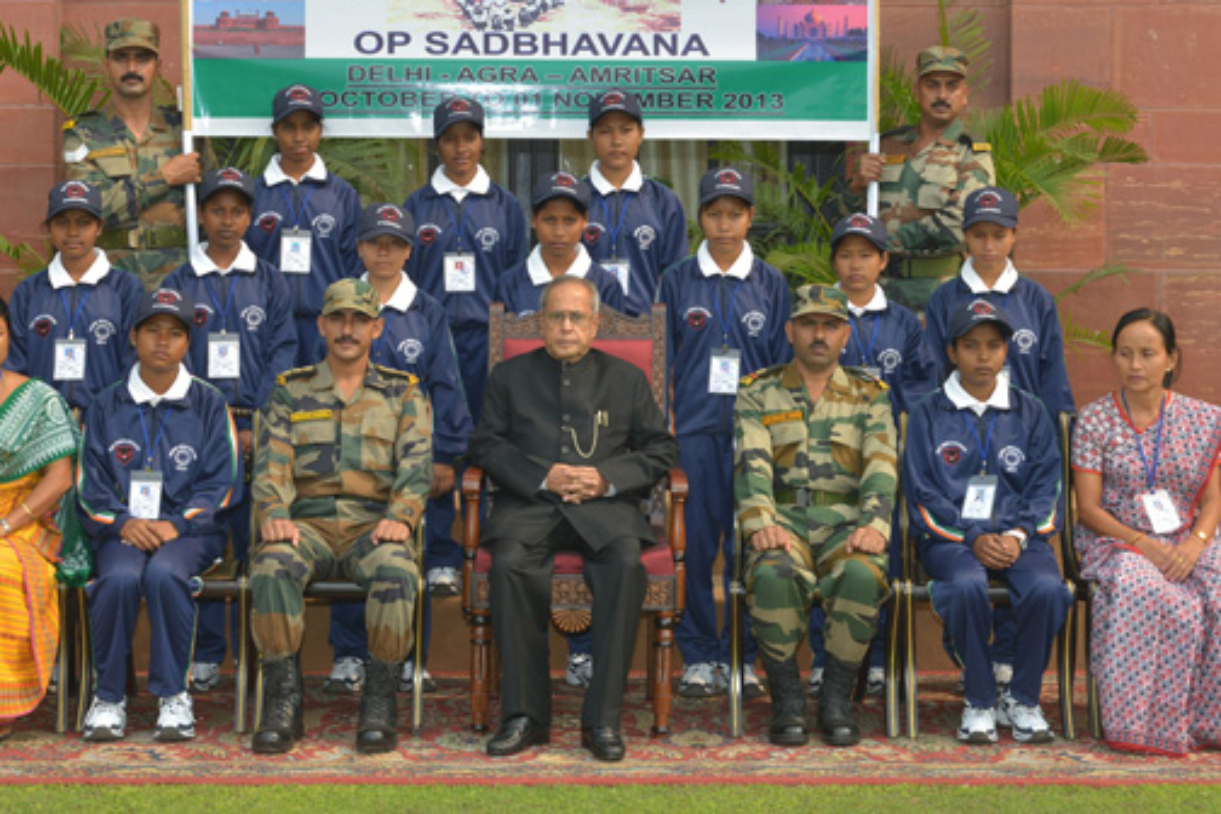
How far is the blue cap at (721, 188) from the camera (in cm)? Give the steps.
Endpoints: (698, 187), (752, 187)
Actual size ≈ 21.2 cm
Size in pixels = 752 - 698 = 54 px
Focal length ≈ 1750 px
Distance = focal length * actual size / size in pixels = 1750 * 21.2 / 54 = 687.0 cm
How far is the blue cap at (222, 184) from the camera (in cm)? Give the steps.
Endpoints: (197, 187), (255, 188)
Actual size ≈ 22.7 cm
Size in pixels = sqrt((255 - 197)^2 + (188 - 187)^2) = 58 px
Distance = focal length * actual size / size in pixels = 1750 * 22.7 / 58 = 684.9 cm
